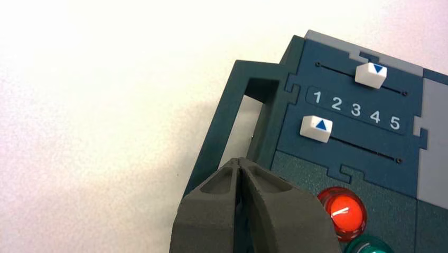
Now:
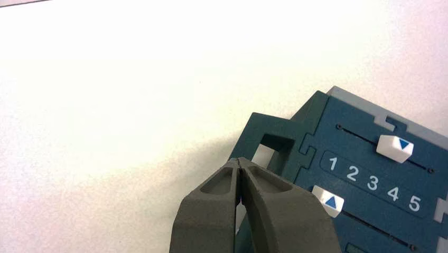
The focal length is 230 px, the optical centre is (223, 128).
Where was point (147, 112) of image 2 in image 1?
[141, 80]
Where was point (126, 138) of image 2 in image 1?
[119, 105]
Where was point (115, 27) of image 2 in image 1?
out of view
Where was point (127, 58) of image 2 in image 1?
[123, 29]
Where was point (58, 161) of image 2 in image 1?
[49, 124]
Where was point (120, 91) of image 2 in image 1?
[115, 60]
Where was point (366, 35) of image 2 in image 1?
[357, 18]
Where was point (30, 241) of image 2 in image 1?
[17, 200]
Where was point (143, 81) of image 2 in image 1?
[138, 52]
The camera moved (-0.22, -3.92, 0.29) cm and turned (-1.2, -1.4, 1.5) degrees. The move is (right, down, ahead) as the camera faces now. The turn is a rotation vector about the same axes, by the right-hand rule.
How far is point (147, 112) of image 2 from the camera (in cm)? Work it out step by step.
Same point in image 1: (141, 80)
Lens distortion: small
With the camera's turn undone = (141, 80) rotated by (1.2, 1.4, -1.5) degrees = (146, 77)
Parallax in y = 77 - 112 = -35 px
Pixels from centre = 77 - 128 = -51 px
Depth = (focal length × move down - pixels from centre × move ahead) / parallax = (230 × (-3.92) - (-51) × 0.29) / (-35) = (-901.6 - (-14.79)) / (-35) = -886.81 / (-35) = 25.3 cm
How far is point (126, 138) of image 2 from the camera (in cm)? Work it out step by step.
Same point in image 1: (119, 105)
Lens distortion: small
With the camera's turn undone = (119, 105) rotated by (1.2, 1.4, -1.5) degrees = (125, 103)
Parallax in y = 103 - 138 = -35 px
Pixels from centre = 103 - 128 = -25 px
Depth = (focal length × move down - pixels from centre × move ahead) / parallax = (230 × (-3.92) - (-25) × 0.29) / (-35) = (-901.6 - (-7.25)) / (-35) = -894.35 / (-35) = 25.6 cm
